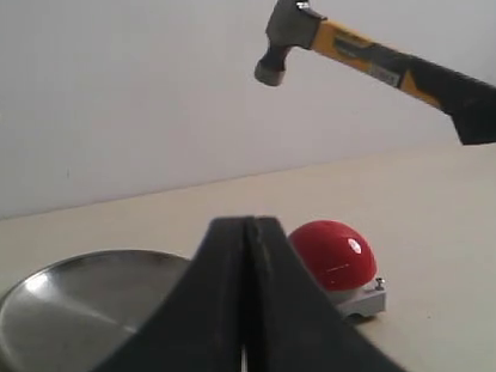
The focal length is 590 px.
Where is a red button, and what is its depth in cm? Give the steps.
Location: (334, 251)
Edges: (315, 221), (357, 288)
Size in pixels = sqrt((357 - 315)^2 + (288 - 221)^2) = 79 px
Physical size: about 7.1 cm
Distance = focal length * physical size / size in pixels = 590 * 7.1 / 79 = 53.0 cm
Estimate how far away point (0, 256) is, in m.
0.614
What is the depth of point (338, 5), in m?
0.878
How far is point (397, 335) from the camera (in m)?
0.524
